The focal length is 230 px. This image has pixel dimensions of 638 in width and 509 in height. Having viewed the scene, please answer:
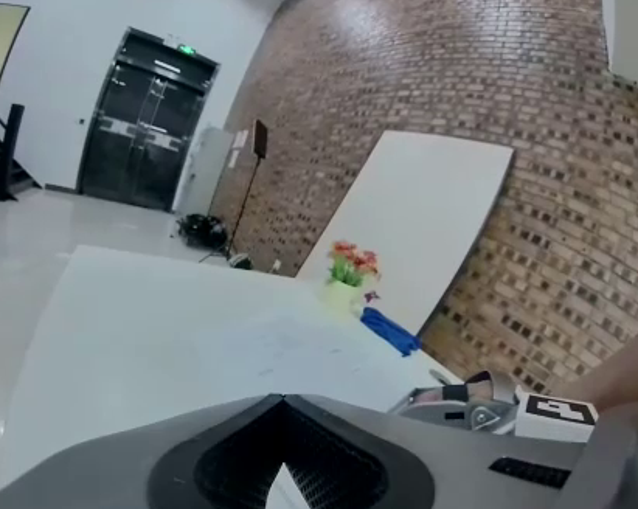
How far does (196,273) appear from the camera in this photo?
1.603 feet

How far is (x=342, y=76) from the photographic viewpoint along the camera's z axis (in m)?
2.177

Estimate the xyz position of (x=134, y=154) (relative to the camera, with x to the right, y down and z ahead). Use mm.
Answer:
(-3413, -2032, 3517)

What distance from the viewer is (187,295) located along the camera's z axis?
0.385 metres

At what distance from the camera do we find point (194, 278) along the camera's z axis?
46.2 centimetres

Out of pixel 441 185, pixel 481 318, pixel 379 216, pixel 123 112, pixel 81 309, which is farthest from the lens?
pixel 123 112

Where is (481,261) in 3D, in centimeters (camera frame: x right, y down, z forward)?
(88.0, 2.1, 117.8)

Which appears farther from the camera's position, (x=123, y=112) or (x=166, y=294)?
(x=123, y=112)

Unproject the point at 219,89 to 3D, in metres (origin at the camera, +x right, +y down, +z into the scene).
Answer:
(-1.891, -3.464, 4.079)

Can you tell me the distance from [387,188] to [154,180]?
14.899ft

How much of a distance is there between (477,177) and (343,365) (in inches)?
49.86

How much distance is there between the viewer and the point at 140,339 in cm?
23.4

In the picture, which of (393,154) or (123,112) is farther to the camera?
(123,112)

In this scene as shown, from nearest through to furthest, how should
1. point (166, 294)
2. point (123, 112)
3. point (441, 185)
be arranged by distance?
point (166, 294), point (441, 185), point (123, 112)

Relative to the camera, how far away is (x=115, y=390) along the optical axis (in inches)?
6.03

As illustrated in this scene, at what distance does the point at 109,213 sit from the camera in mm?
2864

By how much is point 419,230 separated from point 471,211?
10.97 inches

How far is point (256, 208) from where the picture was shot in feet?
9.227

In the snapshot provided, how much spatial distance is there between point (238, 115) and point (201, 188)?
154.6cm

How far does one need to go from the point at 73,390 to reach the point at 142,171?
16.789 feet

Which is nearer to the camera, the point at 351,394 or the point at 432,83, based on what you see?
the point at 351,394

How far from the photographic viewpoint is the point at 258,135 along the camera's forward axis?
246.9 cm

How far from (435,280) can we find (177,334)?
3.695ft
